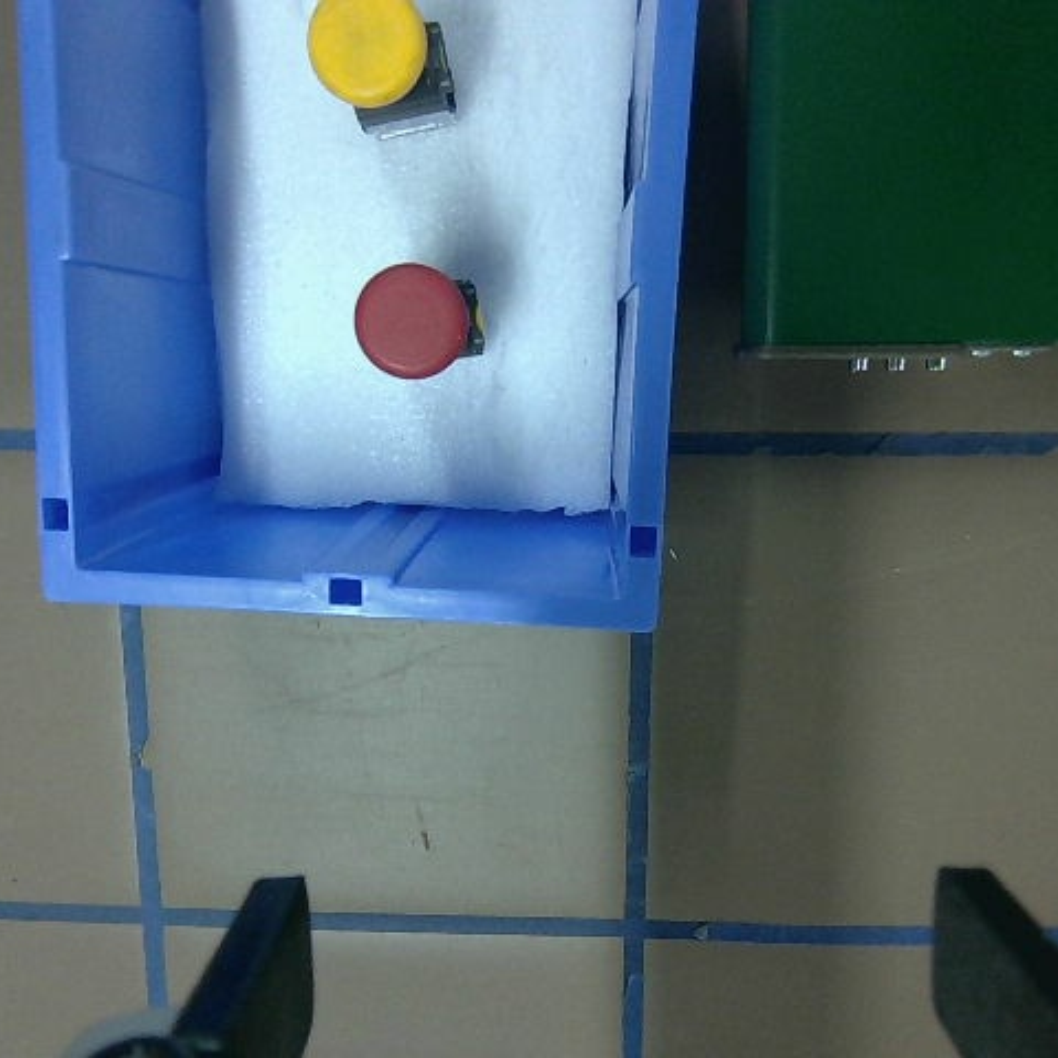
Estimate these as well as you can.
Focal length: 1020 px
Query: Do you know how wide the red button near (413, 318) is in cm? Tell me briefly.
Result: Something like 3.8 cm.
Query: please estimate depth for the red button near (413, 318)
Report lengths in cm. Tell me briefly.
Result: Maybe 33.7 cm.
